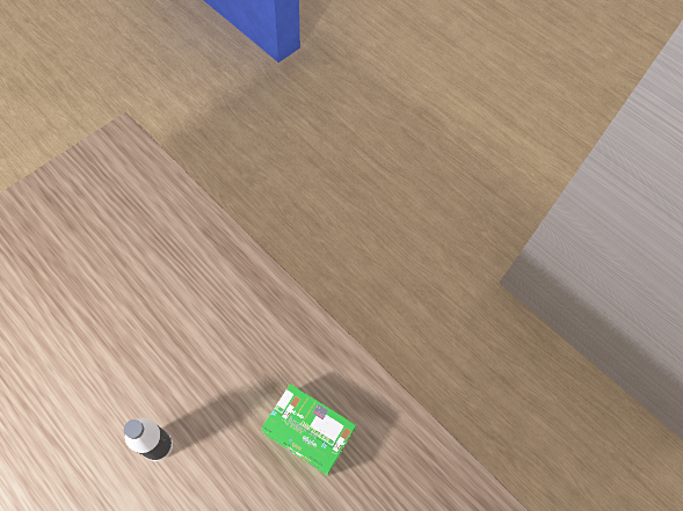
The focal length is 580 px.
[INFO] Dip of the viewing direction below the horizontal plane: 63°
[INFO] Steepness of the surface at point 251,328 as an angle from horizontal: 0°
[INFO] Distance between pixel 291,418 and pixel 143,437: 26.5 centimetres
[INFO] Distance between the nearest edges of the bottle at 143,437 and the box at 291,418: 17.3 centimetres
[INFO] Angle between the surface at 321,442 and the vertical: 90°
